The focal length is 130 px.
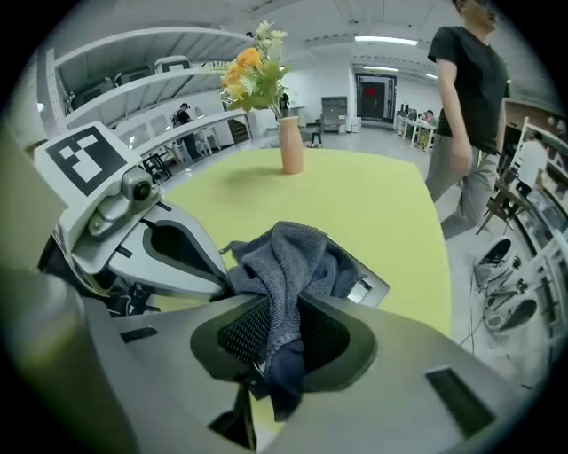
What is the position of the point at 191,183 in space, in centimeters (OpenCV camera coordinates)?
(-36.7, -16.9, 44.8)

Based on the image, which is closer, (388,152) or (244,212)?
(244,212)

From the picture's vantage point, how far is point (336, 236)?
17.9 cm

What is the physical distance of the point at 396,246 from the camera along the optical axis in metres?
0.149

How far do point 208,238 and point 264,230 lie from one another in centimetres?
9.2

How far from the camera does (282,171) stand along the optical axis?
34.6 centimetres

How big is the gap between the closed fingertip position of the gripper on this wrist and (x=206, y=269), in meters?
0.069

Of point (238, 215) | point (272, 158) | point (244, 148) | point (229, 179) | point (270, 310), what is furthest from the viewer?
point (244, 148)

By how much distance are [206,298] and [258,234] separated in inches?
4.72

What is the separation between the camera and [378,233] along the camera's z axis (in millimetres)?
169

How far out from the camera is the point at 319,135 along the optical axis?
141.4 cm

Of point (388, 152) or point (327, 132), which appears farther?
point (327, 132)

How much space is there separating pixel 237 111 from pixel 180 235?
56.45 inches

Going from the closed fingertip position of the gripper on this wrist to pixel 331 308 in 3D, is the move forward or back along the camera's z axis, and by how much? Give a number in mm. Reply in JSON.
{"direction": "back", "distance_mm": 34}

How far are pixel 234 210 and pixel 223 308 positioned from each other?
0.215 meters

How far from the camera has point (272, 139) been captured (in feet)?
4.990

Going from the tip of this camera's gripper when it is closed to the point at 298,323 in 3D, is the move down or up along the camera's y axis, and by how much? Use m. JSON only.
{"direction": "down", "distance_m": 0.021}

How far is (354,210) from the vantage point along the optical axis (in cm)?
20.8

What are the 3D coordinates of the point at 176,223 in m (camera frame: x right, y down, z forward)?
(-0.104, -0.002, 0.107)

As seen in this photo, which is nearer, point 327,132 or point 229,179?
point 229,179

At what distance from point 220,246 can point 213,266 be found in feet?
0.302

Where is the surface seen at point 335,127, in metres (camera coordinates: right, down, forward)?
(1.732, -3.448, 3.875)

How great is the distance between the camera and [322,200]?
236 millimetres

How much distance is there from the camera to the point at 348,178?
0.278 metres

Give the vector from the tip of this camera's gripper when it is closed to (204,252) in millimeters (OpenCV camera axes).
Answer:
(-70, -28, 9)

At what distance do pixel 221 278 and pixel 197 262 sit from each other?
28 millimetres

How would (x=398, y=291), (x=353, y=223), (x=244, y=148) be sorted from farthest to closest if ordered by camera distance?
(x=244, y=148) > (x=353, y=223) > (x=398, y=291)
